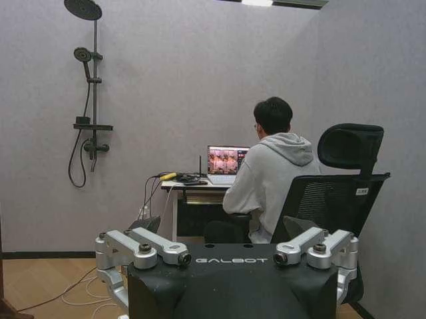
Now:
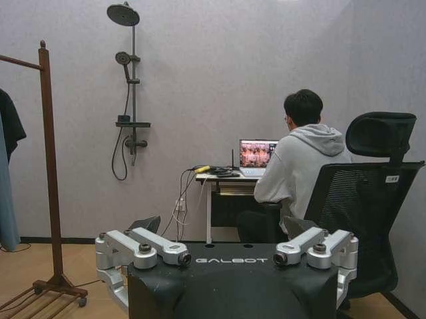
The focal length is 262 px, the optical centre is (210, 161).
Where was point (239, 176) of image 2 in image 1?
[207, 184]
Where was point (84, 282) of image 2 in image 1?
[32, 304]
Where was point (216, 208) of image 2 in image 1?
[182, 217]
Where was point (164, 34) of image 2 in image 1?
[130, 32]
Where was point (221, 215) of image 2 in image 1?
[188, 225]
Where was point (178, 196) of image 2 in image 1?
[142, 204]
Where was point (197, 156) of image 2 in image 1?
[163, 162]
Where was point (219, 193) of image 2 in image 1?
[186, 201]
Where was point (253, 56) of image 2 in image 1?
[223, 61]
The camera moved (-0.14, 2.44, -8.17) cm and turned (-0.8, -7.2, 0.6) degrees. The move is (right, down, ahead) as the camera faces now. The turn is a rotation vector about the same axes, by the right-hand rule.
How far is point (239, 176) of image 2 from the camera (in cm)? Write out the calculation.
Match in image 1: (207, 184)
Lens distortion: small
With the camera's turn undone = (207, 184) rotated by (0.8, 7.2, -0.6) degrees = (240, 180)
Shift in y = 180 − 176 = 4 px, too small to triangulate
Estimated depth ≈ 180.6 cm
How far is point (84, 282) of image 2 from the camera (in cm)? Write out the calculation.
Match in image 1: (32, 304)
Lens distortion: small
With the camera's turn undone = (32, 304) rotated by (0.8, 7.2, -0.6) degrees = (79, 291)
Shift in y = 291 − 282 = 9 px, too small to triangulate
Estimated depth ≈ 181.1 cm
